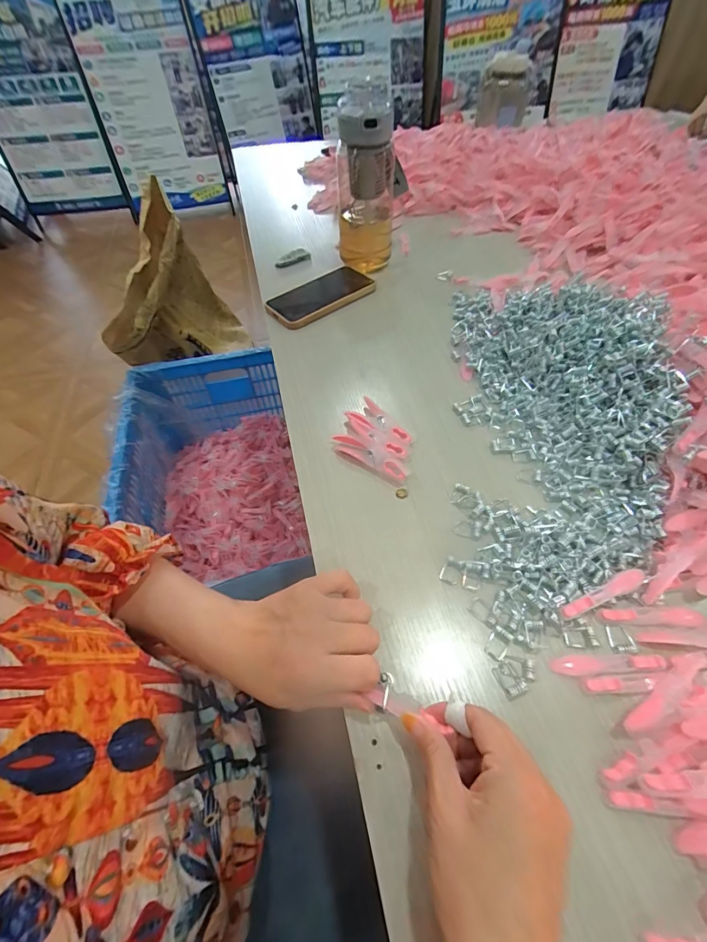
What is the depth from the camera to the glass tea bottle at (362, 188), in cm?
54.4
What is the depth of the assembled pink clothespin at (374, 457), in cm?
38.9
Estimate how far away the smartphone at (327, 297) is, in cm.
56.6
